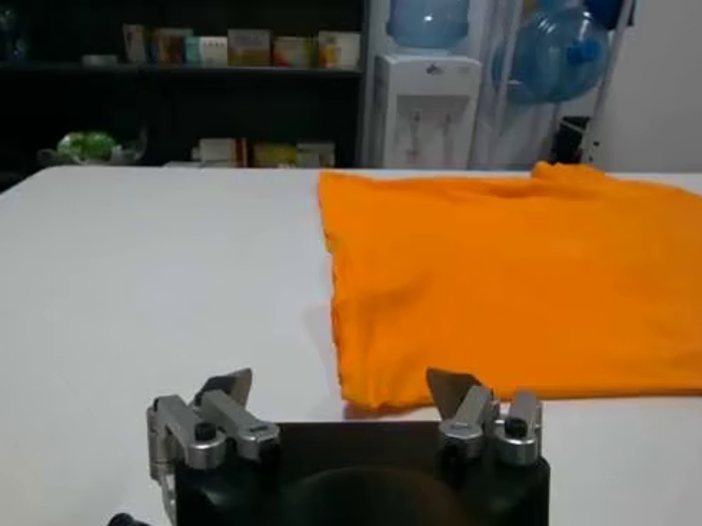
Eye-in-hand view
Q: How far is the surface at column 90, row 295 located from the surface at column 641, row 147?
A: 90 in.
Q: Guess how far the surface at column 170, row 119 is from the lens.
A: 72 in.
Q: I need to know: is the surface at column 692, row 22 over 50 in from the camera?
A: Yes.
